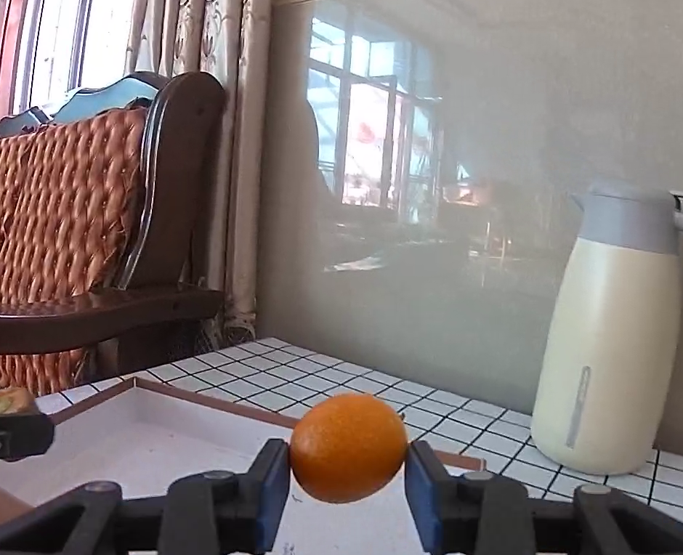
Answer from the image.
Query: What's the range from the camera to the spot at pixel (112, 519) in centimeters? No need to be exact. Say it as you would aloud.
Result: eight centimetres
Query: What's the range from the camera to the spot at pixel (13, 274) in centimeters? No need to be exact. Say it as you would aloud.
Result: ninety-four centimetres
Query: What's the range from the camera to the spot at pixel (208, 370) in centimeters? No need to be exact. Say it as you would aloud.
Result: sixty-seven centimetres
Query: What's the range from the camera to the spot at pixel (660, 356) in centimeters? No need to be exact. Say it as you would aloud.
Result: forty-four centimetres
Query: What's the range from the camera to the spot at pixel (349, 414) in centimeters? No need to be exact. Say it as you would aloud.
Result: fourteen centimetres
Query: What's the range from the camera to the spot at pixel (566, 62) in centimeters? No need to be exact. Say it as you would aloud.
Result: fifty-eight centimetres
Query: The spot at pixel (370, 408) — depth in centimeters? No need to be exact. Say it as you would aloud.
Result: fourteen centimetres
